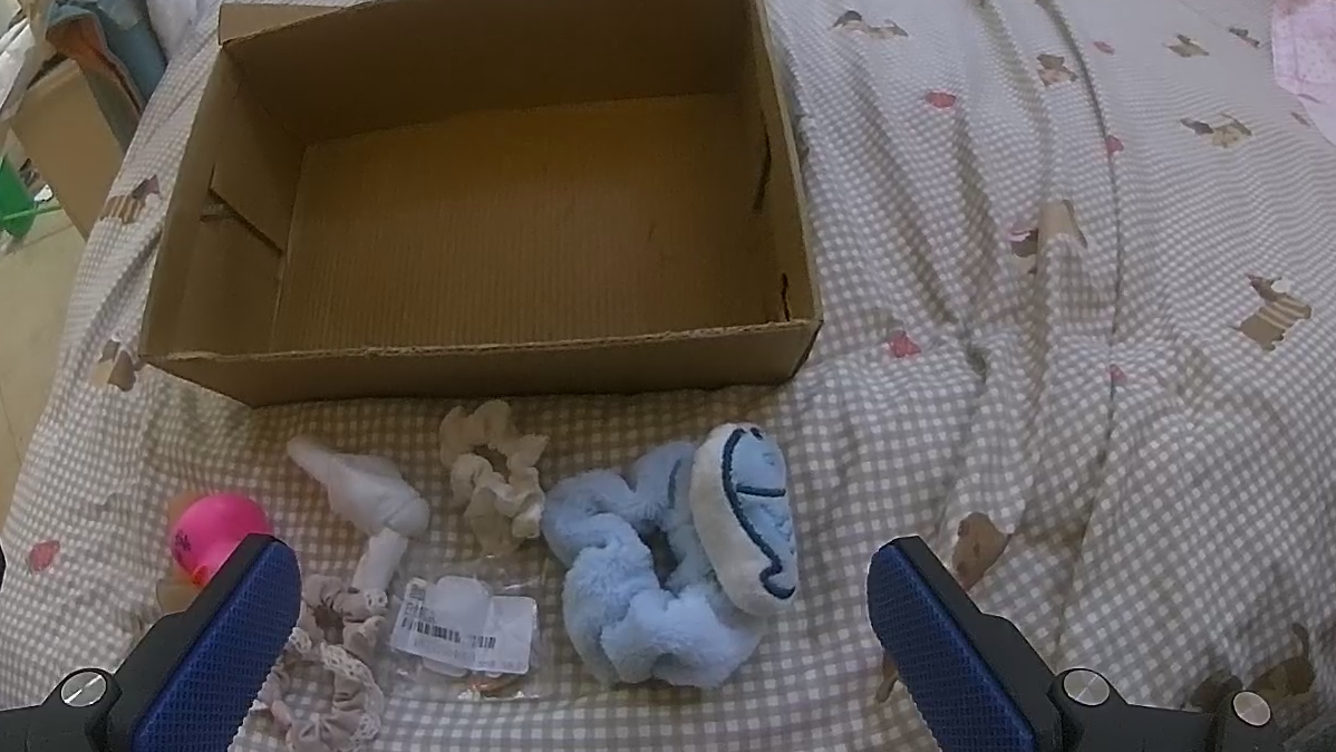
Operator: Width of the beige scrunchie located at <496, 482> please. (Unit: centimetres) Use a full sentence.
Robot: The beige scrunchie located at <496, 482> is roughly 3.9 cm across.
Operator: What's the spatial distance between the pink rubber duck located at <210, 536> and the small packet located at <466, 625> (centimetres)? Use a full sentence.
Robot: The Euclidean distance from the pink rubber duck located at <210, 536> to the small packet located at <466, 625> measures 11.7 cm.
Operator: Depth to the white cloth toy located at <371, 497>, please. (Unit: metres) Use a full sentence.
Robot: Along the camera's viewing axis, the white cloth toy located at <371, 497> is 0.261 m out.
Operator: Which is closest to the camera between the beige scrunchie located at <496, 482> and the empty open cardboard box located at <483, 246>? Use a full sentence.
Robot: The nearer to the camera, of the beige scrunchie located at <496, 482> and the empty open cardboard box located at <483, 246>, is the beige scrunchie.
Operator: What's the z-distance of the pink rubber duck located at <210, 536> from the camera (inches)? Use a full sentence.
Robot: The distance from the camera to the pink rubber duck located at <210, 536> is 9.9 in.
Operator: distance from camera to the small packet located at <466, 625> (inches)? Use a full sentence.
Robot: The z-distance from the camera to the small packet located at <466, 625> is 9.6 in.
